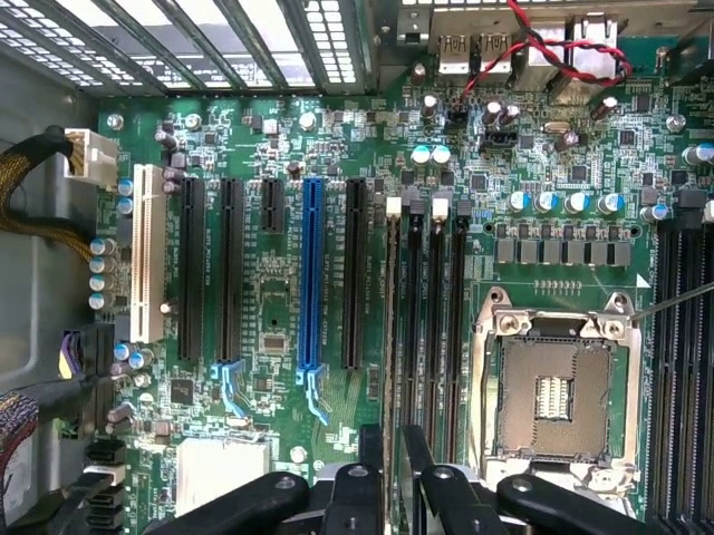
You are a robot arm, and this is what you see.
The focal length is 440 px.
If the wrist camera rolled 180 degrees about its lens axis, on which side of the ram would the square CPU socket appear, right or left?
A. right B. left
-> B
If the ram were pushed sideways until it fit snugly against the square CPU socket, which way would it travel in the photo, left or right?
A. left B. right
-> B
